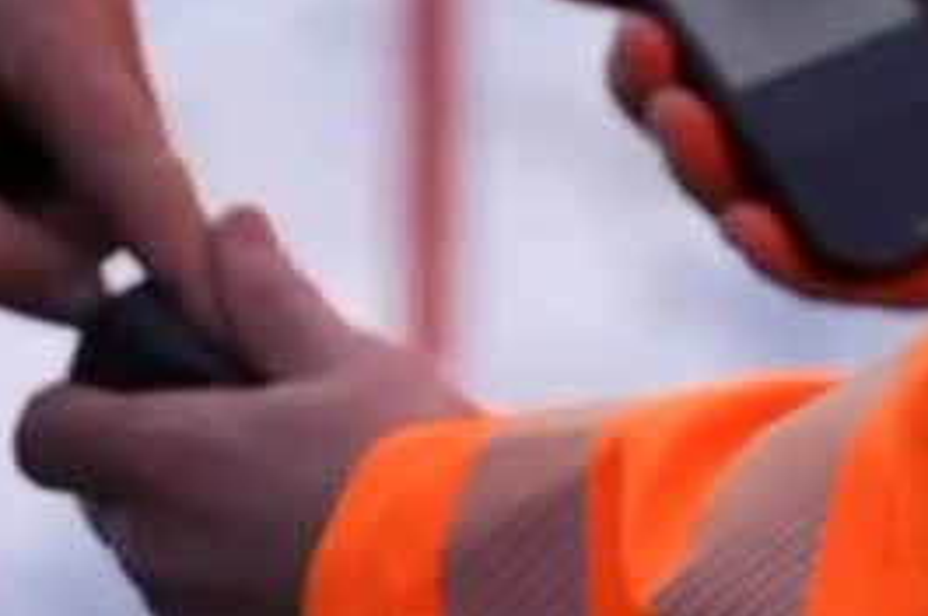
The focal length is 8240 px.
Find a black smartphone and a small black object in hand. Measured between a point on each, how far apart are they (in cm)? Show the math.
Black smartphone: at (789, 8), depth ≈ 206.6 cm
Small black object in hand: at (152, 348), depth ≈ 193.9 cm
Gap in the image plane ≈ 17.1 cm
Depth gap = 206.6 - 193.9 = 12.7 cm
Total distance = √(gap in the image plane² + depth gap²) = √(17.1² + 12.7²) = 21.3 cm
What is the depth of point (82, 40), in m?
2.05
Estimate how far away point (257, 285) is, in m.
1.94
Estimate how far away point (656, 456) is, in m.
1.79
